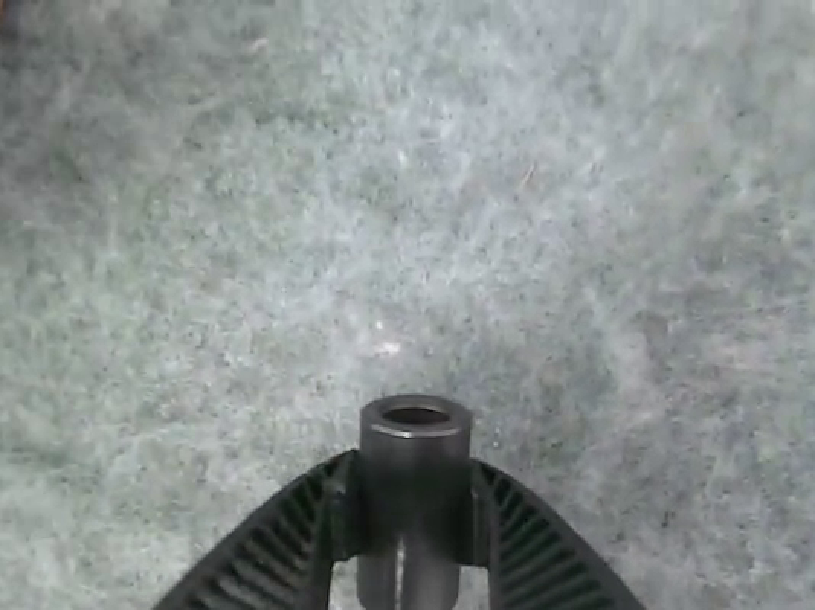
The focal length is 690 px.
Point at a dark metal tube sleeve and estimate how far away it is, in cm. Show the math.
Pixel: (414, 450)
Edges: (364, 507), (457, 509)
Span in the image = √((457 − 364)² + (509 − 507)²) = 93 px
Real span ≈ 1.6 cm
Depth = focal length × real span / span in the image = 690 × 1.6 / 93 = 11.9 cm
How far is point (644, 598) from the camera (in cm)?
14.1
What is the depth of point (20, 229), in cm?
14.3
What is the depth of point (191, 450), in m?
0.141
